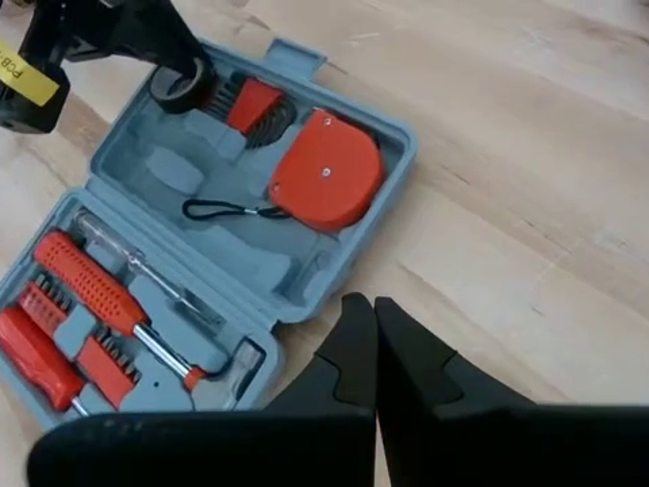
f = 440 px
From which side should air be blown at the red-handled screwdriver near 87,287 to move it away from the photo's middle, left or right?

Right.

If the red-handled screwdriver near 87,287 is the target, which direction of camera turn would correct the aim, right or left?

Left.

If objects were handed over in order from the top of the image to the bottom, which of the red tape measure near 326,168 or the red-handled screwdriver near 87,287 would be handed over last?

The red-handled screwdriver.

